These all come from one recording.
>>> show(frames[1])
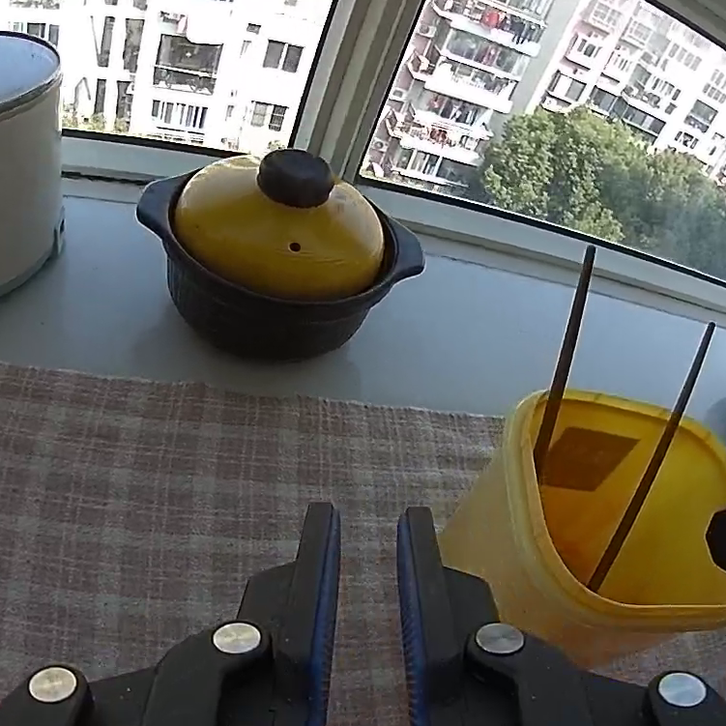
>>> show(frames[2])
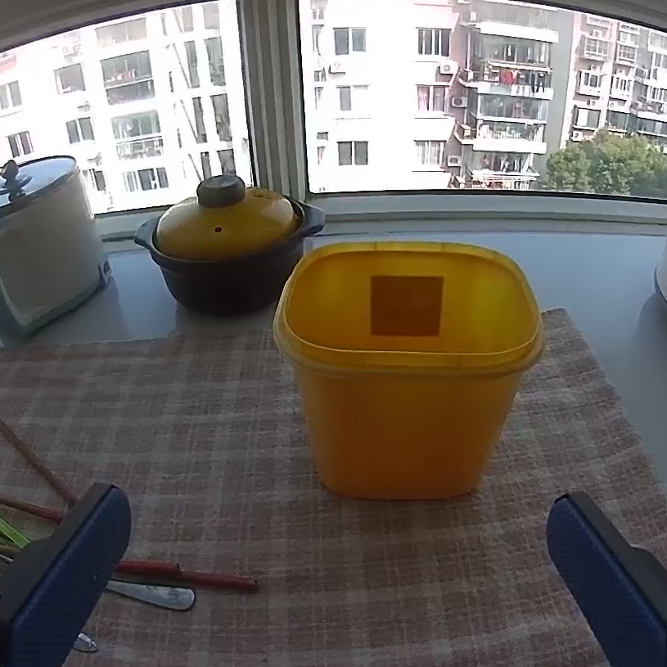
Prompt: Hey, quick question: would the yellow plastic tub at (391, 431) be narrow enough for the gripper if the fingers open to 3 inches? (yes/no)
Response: No.

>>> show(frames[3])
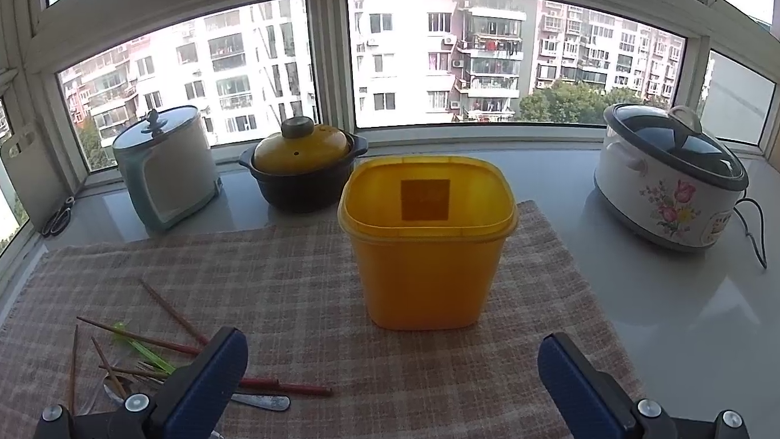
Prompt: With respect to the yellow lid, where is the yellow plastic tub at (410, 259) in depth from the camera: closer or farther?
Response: Closer.

